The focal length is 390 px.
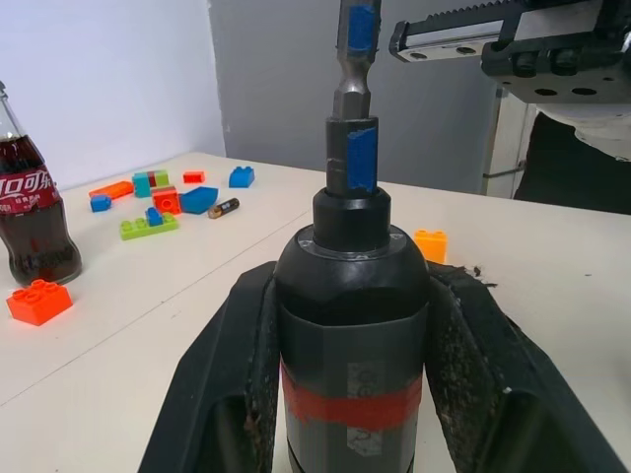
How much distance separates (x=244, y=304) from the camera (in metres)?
0.07

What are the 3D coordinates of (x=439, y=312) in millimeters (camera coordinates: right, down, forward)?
(25, 15, 78)

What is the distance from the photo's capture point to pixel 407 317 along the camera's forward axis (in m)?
0.08

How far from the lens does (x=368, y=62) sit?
74 mm

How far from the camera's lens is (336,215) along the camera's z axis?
7.7 centimetres

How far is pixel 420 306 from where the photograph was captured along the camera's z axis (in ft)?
0.26

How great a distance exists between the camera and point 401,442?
89 mm

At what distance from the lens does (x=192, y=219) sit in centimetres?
51.4

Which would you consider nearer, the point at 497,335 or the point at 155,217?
the point at 497,335

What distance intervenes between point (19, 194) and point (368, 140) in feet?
1.21

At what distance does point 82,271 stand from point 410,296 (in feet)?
1.37

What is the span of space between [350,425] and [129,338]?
0.27m

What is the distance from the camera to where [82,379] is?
26.0 cm

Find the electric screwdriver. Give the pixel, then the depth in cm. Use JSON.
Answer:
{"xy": [352, 336], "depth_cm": 7.5}

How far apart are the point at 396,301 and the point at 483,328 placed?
1.6 cm

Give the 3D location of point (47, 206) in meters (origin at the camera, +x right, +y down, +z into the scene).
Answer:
(-0.245, -0.030, 0.350)

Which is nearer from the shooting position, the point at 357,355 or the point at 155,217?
the point at 357,355

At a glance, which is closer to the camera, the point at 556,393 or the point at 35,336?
the point at 556,393
